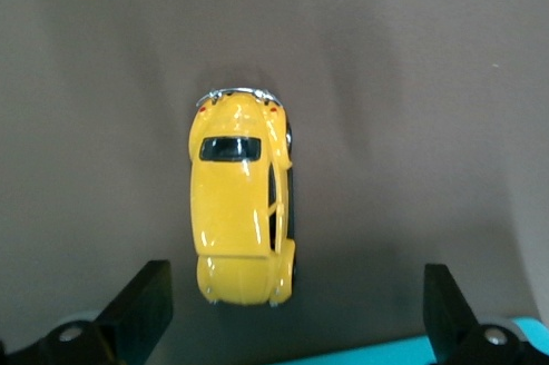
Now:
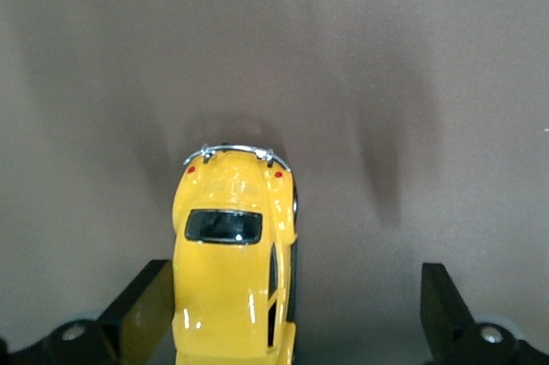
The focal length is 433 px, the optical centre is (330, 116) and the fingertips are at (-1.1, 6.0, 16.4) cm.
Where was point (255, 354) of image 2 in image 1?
[260, 252]
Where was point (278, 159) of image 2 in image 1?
[273, 98]
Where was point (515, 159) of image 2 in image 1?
[469, 92]
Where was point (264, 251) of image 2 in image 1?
[263, 167]
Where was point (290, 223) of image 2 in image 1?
[284, 151]
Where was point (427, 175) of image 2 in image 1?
[395, 110]
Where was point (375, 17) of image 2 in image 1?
out of view
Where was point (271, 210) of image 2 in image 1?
[268, 137]
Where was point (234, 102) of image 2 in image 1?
[235, 55]
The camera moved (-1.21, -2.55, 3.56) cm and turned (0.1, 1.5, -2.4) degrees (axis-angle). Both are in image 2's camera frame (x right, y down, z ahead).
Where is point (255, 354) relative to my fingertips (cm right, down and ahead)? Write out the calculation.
In image 1: (260, 252)
Lens distortion: small
With the camera's turn undone = (260, 252) rotated by (-0.1, -1.5, 2.4) degrees = (243, 250)
Parallax in y = 250 − 354 = -104 px
Pixels from centre = 250 − 116 = 134 px
Depth = (focal length × move down − pixels from centre × move ahead) ÷ parallax = (433 × (-2.55) − 134 × 3.56) ÷ (-104) = (-1104.15 − 477.04) ÷ (-104) = -1581.19 ÷ (-104) = 15.2 cm
Right of the camera ≈ -2.7 cm
Down from the camera ≈ 8.5 cm
Offset = (right, down, depth) − fingertips = (-2.7, 8.5, 15.2) − (-1.1, 6.0, 16.4) = (-1.6, 2.5, -1.2) cm
Between the fingers? no
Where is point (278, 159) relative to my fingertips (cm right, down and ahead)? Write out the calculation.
In image 1: (273, 98)
Lens distortion: small
With the camera's turn undone = (273, 98) rotated by (-0.1, -1.5, 2.4) degrees = (262, 96)
Parallax in y = 96 − 159 = -63 px
Pixels from centre = 96 − 116 = -20 px
Depth = (focal length × move down − pixels from centre × move ahead) ÷ parallax = (433 × (-2.55) − (-20) × 3.56) ÷ (-63) = (-1104.15 − (-71.2)) ÷ (-63) = -1032.95 ÷ (-63) = 16.4 cm
Right of the camera = (x − centre x) × depth ÷ focal length = (278 − 330) × 16.4 ÷ 433 = -2.0 cm
Down from the camera = (y − centre y) × depth ÷ focal length = (159 − 116) × 16.4 ÷ 433 = 1.6 cm
Offset = (right, down, depth) − fingertips = (-2.0, 1.6, 16.4) − (-1.1, 6.0, 16.4) = (-0.9, -4.4, 0.0) cm
Between the fingers? no
